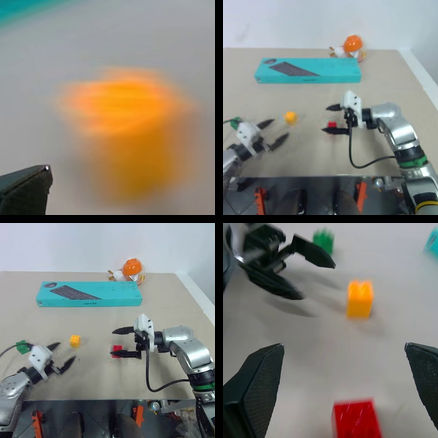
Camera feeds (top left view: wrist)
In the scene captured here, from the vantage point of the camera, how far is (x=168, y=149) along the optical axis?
6.01 inches

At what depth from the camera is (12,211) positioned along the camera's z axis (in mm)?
76

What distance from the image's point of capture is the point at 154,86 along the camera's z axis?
6.04 inches

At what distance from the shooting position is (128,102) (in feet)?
0.494

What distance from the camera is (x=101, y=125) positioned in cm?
14.6

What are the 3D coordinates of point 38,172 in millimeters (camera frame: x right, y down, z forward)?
(-17, 16, 96)

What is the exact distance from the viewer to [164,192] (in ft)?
0.519

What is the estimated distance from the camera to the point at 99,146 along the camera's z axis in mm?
142

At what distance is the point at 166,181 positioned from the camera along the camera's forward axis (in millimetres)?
159

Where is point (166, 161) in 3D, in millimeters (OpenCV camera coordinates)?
(24, 22, 155)

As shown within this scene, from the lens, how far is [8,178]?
0.289 feet

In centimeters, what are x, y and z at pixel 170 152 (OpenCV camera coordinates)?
(2.5, 1.8, 15.4)
